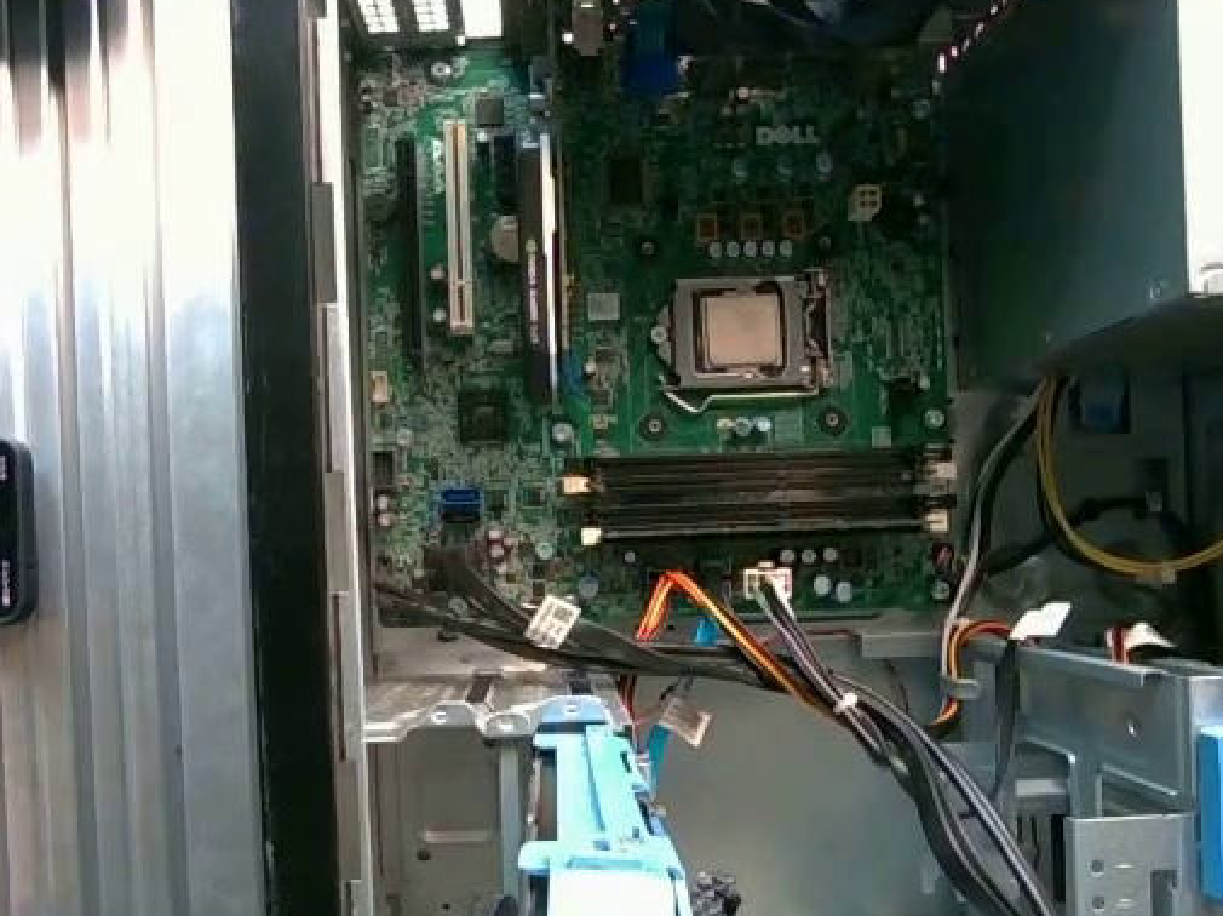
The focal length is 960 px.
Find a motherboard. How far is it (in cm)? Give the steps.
Location: (652, 313)
Edges: (364, 331), (943, 313)
Span in the image = sqrt((943 - 364)**2 + (331 - 313)**2) = 579 px
Physical span ~ 24.3 cm
Distance = focal length * physical span / span in the image = 960 * 24.3 / 579 = 40.3 cm
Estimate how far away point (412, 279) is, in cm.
39.6
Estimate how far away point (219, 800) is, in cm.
41.8
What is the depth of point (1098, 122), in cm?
30.1
